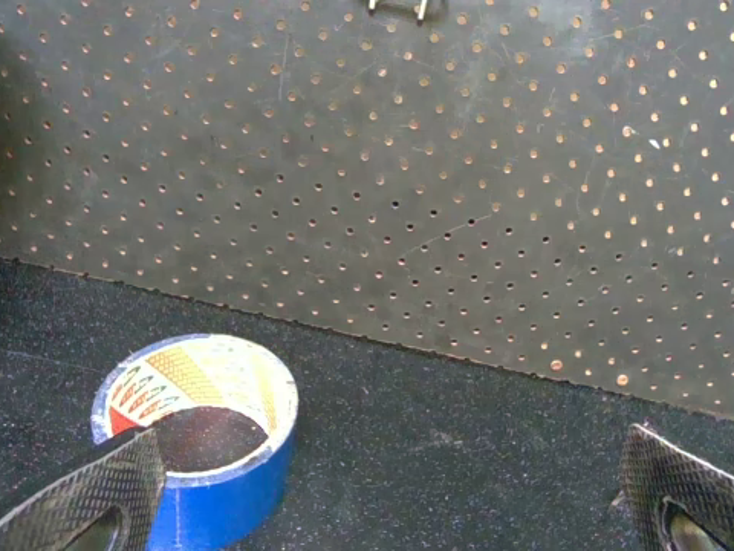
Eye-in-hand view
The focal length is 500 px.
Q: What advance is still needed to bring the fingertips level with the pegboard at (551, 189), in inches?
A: 9.6 in forward.
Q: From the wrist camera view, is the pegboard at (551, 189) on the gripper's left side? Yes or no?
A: no
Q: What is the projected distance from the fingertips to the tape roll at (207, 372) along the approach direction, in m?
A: About 0.127 m, forward only.
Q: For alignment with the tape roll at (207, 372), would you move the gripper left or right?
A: Confirmed: left.
